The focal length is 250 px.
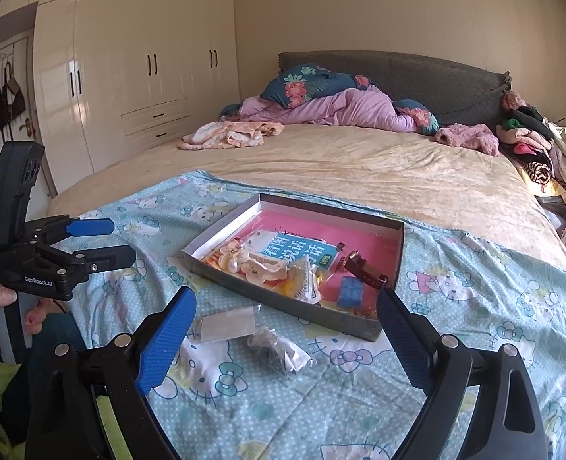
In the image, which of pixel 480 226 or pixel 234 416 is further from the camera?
pixel 480 226

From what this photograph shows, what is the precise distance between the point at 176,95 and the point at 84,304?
244.0cm

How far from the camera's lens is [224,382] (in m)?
0.22

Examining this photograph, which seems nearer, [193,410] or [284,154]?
[193,410]

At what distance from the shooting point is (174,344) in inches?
3.47

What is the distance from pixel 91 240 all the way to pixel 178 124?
2188mm

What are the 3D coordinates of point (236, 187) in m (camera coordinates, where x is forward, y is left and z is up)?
(0.633, 0.123, 0.112)

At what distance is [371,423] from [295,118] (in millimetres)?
1579

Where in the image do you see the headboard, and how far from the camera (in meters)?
[394,77], 1.548 meters

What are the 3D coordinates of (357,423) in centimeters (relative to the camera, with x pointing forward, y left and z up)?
(17.3, -7.1, -18.9)

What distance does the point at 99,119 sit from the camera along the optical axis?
1494 millimetres

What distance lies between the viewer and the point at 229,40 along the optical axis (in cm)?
225.8

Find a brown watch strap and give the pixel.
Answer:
(363, 269)

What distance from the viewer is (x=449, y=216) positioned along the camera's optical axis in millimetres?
478

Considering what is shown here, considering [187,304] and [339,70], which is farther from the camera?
[339,70]

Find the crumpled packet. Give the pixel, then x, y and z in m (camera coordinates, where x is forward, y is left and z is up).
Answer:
(280,348), at (0.227, 0.003, -0.121)

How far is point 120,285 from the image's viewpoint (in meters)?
0.33

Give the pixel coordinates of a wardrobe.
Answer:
(128, 74)

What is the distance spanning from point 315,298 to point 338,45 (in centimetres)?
243.7

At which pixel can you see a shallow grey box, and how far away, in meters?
(278, 298), 0.285 meters

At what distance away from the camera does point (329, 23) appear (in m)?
1.70

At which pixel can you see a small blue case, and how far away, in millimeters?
(349,290), 288 millimeters

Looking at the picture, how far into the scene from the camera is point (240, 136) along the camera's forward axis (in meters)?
1.10
